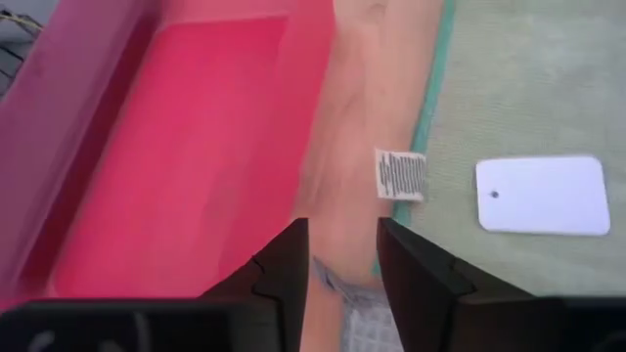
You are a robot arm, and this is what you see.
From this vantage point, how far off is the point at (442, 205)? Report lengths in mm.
Approx. 162 mm.
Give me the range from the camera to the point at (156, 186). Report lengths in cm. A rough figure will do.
Approx. 22 cm.
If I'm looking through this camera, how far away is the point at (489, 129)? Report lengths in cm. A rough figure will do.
Approx. 17 cm.
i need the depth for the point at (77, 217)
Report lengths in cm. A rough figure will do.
Approx. 23 cm.
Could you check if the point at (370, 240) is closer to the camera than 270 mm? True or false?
True.
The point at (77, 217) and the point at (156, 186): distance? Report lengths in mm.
Approx. 69 mm.
